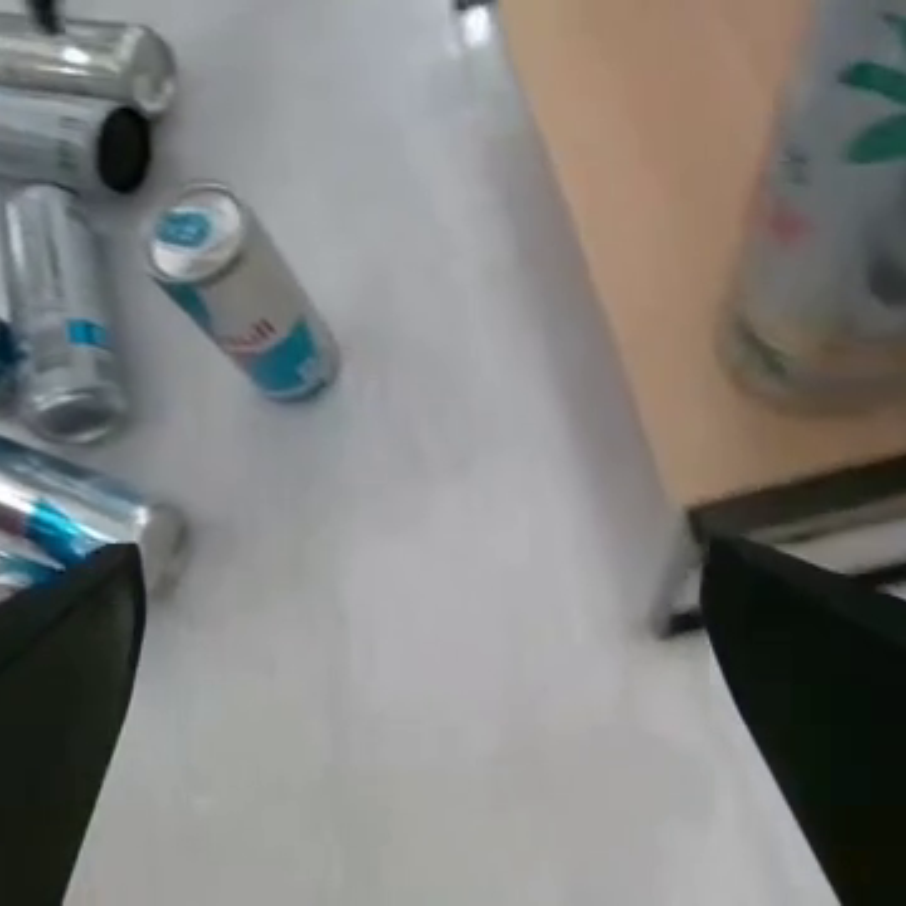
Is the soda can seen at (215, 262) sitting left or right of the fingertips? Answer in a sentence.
Measured against the claw, the soda can seen at (215, 262) lies left.
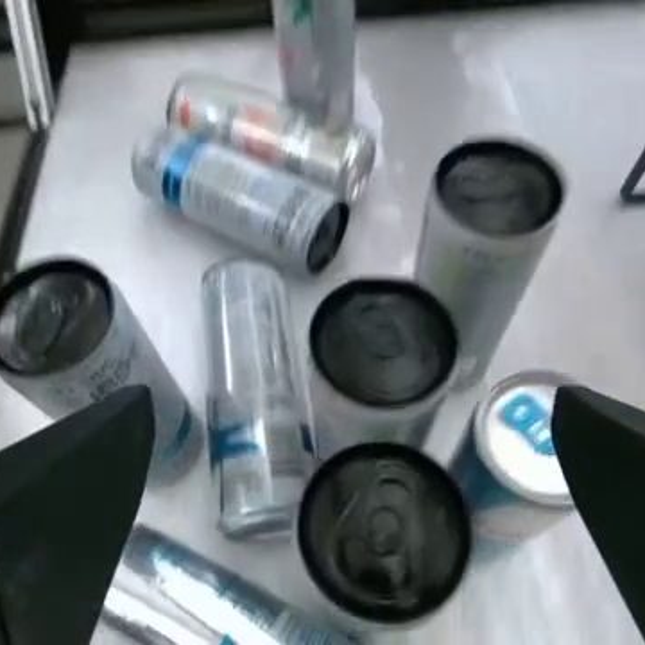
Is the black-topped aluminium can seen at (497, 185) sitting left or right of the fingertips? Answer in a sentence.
Measured against the claw, the black-topped aluminium can seen at (497, 185) lies right.
